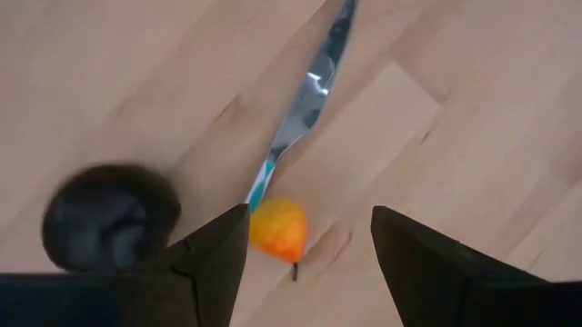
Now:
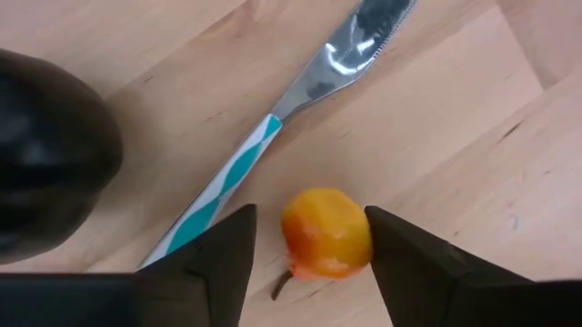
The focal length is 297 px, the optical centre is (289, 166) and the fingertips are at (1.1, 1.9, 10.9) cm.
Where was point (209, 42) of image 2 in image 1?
[218, 124]
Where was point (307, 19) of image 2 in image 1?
[274, 96]
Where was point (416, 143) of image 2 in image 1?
[365, 155]
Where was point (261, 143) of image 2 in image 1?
[265, 180]
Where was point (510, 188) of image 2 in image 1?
[437, 173]
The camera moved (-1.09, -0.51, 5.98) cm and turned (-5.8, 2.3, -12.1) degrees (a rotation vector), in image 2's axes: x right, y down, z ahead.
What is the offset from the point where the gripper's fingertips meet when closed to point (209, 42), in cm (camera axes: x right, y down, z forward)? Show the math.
Match in image 1: (218, 124)
Lens distortion: small
Corrected for the turn = (218, 124) rotated by (5.8, -2.3, 12.1) degrees = (218, 77)
Shift in y = 77 - 42 = 35 px
Pixels from centre = 77 - 166 = -89 px
Depth = (focal length * move down - pixels from centre * move ahead) / shift = (297 * (-0.51) - (-89) * 5.98) / 35 = (-151.47 - (-532.22)) / 35 = 380.75 / 35 = 10.9 cm
Right of the camera = (x - centre x) * depth / focal length = (209 - 289) * 10.9 / 297 = -2.9 cm
Down from the camera = (y - centre y) * depth / focal length = (42 - 166) * 10.9 / 297 = -4.6 cm
From the fingertips = (right, down, depth) - fingertips = (-2.9, -4.6, 10.9) - (1.1, 1.9, 10.9) = (-4.0, -6.5, 0.0) cm
If I closed now, would that point be between the fingertips? no
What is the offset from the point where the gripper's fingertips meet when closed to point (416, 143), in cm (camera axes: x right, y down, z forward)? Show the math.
Match in image 1: (365, 155)
Lens distortion: small
Corrected for the turn = (365, 155) rotated by (5.8, -2.3, 12.1) degrees = (357, 140)
Shift in x = 357 - 416 = -59 px
Pixels from centre = 357 - 289 = 68 px
Depth = (focal length * move right - pixels from centre * move ahead) / shift = (297 * (-1.09) - 68 * 5.98) / (-59) = (-323.73 - 406.64) / (-59) = -730.37 / (-59) = 12.4 cm
Right of the camera = (x - centre x) * depth / focal length = (416 - 289) * 12.4 / 297 = 5.3 cm
Down from the camera = (y - centre y) * depth / focal length = (143 - 166) * 12.4 / 297 = -1.0 cm
From the fingertips = (right, down, depth) - fingertips = (5.3, -1.0, 12.4) - (1.1, 1.9, 10.9) = (4.2, -2.9, 1.5) cm
If I closed now, would that point be between the fingertips? no
